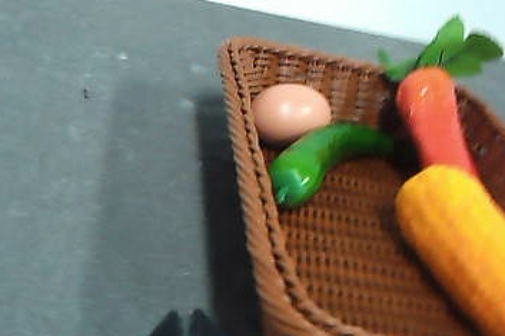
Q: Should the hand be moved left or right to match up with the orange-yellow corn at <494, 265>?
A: For the orange-yellow corn at <494, 265>, it's right.
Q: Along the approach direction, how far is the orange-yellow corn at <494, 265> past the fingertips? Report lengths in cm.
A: Approximately 17.2 centimeters.
